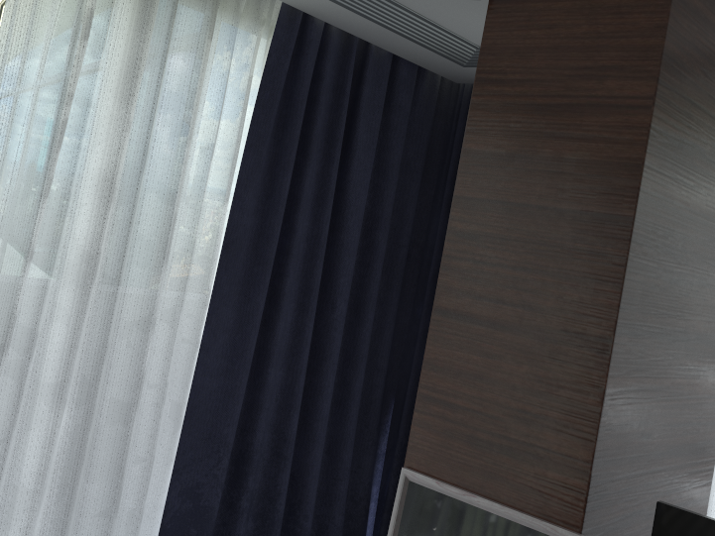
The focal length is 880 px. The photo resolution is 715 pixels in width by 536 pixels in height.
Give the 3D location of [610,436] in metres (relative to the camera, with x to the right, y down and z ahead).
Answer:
(0.56, 0.37, 1.94)

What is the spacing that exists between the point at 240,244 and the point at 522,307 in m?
1.47

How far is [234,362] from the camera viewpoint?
330 centimetres

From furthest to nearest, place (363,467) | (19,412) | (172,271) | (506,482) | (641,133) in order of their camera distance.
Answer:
(363,467) > (172,271) > (19,412) > (506,482) > (641,133)

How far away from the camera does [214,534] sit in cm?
346

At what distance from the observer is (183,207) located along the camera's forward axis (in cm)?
310

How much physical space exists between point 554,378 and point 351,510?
7.32 feet

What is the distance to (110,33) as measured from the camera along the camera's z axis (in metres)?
2.80

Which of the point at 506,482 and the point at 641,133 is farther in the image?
the point at 506,482

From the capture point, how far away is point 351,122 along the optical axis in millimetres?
3591

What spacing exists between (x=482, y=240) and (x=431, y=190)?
1914 mm

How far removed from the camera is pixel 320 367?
3639 mm

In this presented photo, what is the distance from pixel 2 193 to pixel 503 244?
59.2 inches

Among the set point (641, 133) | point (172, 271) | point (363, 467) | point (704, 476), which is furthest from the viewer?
point (363, 467)

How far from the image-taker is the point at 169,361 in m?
3.11

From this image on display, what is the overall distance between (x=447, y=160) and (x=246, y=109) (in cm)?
117

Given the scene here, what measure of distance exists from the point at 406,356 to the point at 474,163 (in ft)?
6.52

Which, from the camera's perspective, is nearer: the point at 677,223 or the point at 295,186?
the point at 677,223

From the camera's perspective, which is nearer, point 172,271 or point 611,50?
point 611,50

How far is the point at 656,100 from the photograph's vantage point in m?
1.88

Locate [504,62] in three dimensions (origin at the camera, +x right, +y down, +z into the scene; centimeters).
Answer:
(37, -51, 215)

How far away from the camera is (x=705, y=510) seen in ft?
8.11

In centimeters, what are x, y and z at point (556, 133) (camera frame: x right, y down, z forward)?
(47, -32, 203)
